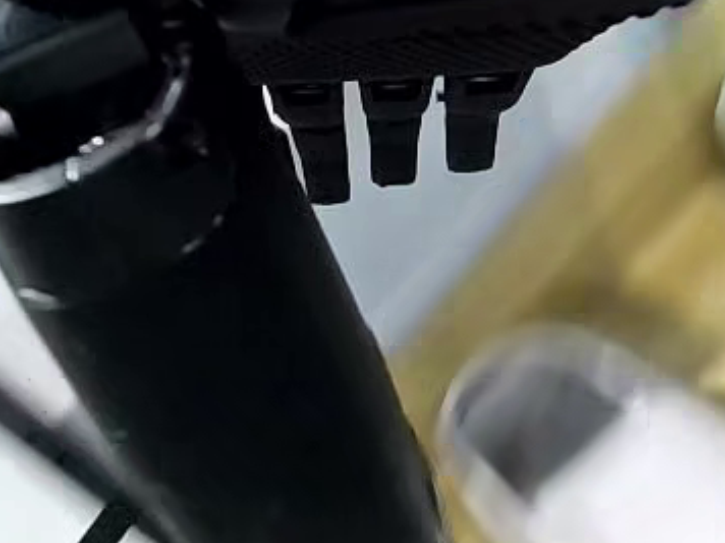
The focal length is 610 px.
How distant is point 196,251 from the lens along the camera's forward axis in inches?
2.40

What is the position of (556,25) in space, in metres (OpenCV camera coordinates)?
(0.021, -0.026, 0.065)

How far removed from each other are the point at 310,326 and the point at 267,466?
20 mm

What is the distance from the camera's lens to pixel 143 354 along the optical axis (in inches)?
2.62

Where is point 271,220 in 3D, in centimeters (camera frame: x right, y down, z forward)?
(-1.0, -0.6, 6.5)

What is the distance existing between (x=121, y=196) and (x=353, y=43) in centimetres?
2.9

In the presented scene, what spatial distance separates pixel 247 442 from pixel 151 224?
3.2 centimetres

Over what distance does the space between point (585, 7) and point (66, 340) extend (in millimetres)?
64

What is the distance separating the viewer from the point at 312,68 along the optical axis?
0.071m

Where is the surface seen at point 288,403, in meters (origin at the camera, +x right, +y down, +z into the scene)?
(-0.009, 0.016, 0.075)

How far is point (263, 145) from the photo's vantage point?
0.063 m

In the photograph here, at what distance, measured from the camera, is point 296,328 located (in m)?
0.072

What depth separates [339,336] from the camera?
3.08 inches

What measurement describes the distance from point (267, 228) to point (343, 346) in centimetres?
2.1

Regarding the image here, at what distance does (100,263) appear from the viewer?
58mm

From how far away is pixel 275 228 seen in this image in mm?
66

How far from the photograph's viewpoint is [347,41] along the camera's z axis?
6.3 centimetres

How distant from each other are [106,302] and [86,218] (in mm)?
10
